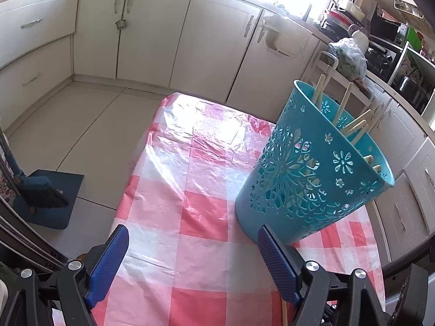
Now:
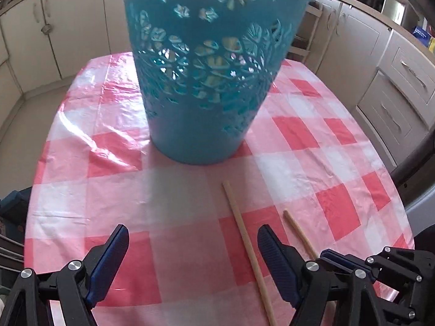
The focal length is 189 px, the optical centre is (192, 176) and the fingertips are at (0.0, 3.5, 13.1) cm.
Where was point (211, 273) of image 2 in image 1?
out of view
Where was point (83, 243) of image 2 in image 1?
[170, 292]
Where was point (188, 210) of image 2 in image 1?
[254, 283]
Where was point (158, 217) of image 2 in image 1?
[233, 284]
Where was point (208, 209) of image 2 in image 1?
[266, 285]
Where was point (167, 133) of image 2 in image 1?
[260, 223]
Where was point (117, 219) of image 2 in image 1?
[203, 278]
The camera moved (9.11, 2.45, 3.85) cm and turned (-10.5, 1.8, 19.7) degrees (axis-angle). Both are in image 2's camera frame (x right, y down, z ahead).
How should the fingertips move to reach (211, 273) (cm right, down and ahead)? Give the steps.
In image 1: out of view, so can't triangulate
Depth by eye ≈ 12.1 cm
Right of the camera ≈ 1.3 cm
Down from the camera ≈ 6.9 cm
From the fingertips = (right, down, depth) - fingertips = (1.3, 6.9, 12.1) - (0.0, 3.5, 13.1) = (1.3, 3.4, -1.0) cm
Is that point where the fingertips would close? no
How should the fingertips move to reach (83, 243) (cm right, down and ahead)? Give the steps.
In image 1: (170, 292)
Lens distortion: too large to triangulate
Depth by eye ≈ 12.2 cm
Right of the camera ≈ -8.4 cm
Down from the camera ≈ 5.2 cm
From the fingertips = (right, down, depth) - fingertips = (-8.4, 5.2, 12.2) - (0.0, 3.5, 13.1) = (-8.4, 1.7, -0.9) cm
Is that point where the fingertips would close? no
